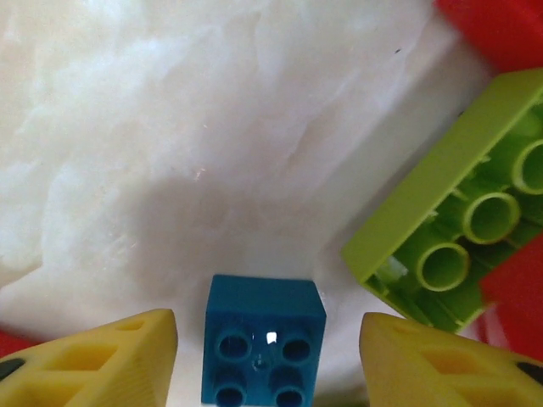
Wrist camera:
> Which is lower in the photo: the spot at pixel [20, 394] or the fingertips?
The spot at pixel [20, 394]
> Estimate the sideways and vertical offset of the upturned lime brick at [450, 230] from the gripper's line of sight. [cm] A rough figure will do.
4 cm right and 3 cm up
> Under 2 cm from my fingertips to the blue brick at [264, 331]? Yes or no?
Yes
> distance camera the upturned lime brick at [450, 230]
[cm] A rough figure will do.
8 cm
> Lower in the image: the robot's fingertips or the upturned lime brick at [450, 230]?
The robot's fingertips
